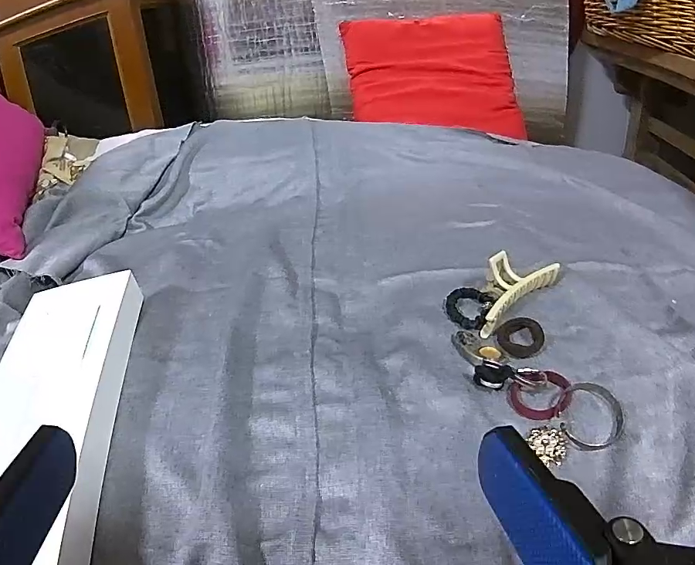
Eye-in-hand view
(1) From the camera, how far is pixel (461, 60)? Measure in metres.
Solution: About 1.01 m.
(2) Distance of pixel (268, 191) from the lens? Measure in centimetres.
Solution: Close to 77 cm.
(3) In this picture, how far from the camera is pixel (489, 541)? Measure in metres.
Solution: 0.28 m.
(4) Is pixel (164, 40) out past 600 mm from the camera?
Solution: yep
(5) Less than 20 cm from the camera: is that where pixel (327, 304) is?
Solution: nope
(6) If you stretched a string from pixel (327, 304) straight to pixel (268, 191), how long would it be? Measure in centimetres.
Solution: That's roughly 33 cm.
